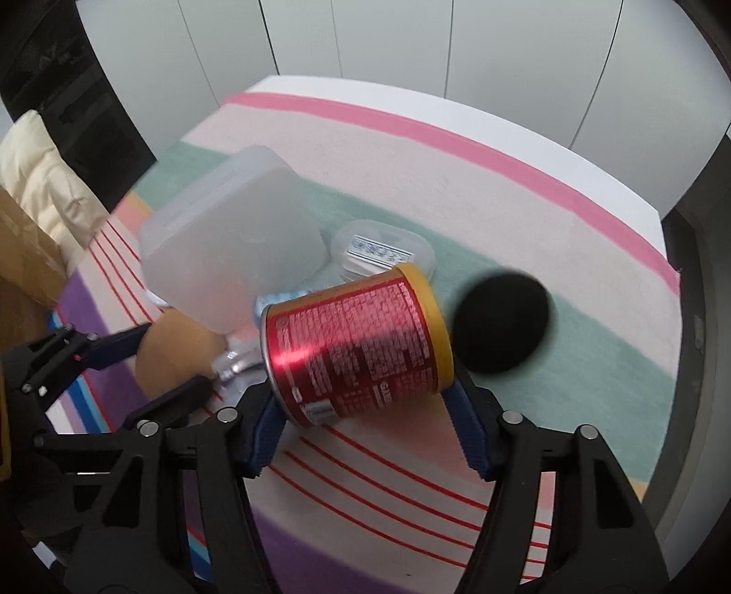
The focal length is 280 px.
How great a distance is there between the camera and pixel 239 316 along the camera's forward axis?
0.147 meters

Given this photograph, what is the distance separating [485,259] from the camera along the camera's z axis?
16.1cm

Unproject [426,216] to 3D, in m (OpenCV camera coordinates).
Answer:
(0.039, -0.047, 0.177)

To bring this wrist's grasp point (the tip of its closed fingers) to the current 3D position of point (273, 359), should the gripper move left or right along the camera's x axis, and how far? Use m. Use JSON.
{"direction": "left", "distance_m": 0.033}

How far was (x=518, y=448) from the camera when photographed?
60mm

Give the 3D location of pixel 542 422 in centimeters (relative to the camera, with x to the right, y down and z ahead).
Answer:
(9.5, 7.3, 11.8)

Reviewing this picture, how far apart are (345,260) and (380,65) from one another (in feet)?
3.493

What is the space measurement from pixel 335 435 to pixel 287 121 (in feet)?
0.896

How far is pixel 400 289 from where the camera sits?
0.100 meters

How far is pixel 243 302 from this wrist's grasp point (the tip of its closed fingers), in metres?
0.073

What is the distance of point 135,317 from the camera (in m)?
0.159

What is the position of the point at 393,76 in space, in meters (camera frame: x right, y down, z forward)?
(0.099, -0.798, 0.841)

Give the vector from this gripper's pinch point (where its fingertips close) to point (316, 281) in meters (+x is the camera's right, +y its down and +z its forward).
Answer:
(-0.031, -0.040, 0.033)

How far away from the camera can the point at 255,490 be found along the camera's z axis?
11.2 cm

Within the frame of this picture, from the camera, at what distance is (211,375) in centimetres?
13.2

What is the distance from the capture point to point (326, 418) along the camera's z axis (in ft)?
0.317

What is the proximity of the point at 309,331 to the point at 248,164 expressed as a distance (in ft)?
0.229

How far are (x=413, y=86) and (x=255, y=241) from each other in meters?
1.046

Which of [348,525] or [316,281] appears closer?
[348,525]

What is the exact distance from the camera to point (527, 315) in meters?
0.138

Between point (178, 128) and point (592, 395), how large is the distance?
4.640ft

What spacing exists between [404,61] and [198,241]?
1.049m

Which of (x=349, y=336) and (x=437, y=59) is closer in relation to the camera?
(x=349, y=336)

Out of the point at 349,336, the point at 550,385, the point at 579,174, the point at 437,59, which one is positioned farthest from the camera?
the point at 437,59

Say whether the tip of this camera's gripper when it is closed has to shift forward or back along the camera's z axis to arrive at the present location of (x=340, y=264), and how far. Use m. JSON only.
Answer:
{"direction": "forward", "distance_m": 0.026}

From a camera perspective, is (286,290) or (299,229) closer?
(299,229)

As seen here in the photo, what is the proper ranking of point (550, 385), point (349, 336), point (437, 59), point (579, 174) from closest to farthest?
point (349, 336)
point (550, 385)
point (579, 174)
point (437, 59)
